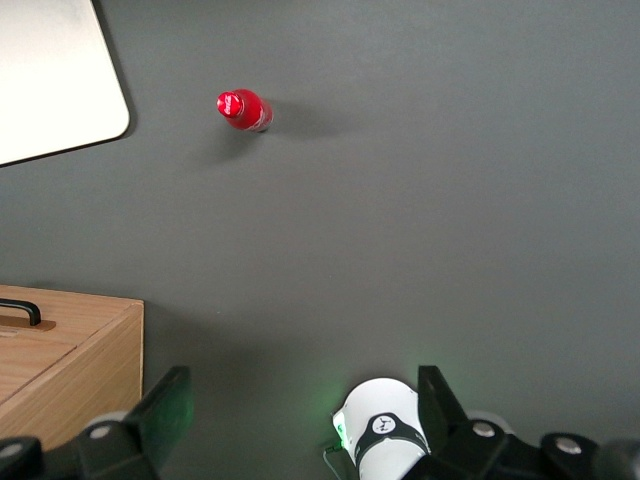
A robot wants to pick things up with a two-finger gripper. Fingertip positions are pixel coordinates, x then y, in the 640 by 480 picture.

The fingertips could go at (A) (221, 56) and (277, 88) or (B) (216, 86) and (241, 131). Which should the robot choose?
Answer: B

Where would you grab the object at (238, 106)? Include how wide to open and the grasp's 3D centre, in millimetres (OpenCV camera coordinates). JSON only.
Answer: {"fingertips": [[236, 136], [245, 80]], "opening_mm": 68, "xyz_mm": [-104, -164, 480]}

